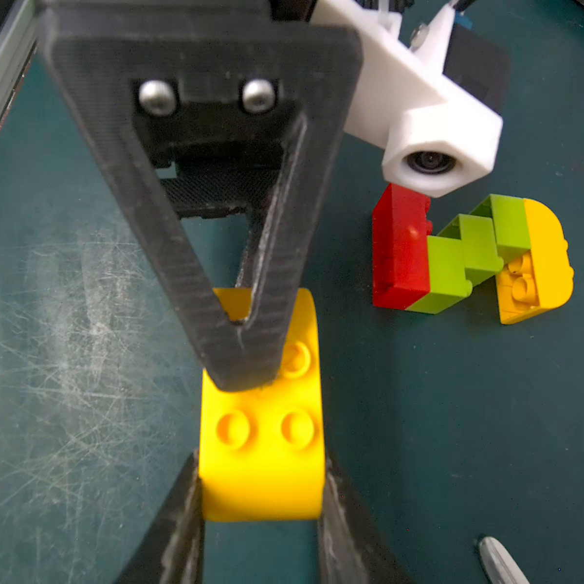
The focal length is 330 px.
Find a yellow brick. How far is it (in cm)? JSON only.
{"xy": [258, 445], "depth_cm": 8.4}
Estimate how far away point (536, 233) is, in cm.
18.9
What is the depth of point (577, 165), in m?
0.26
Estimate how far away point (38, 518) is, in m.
0.15
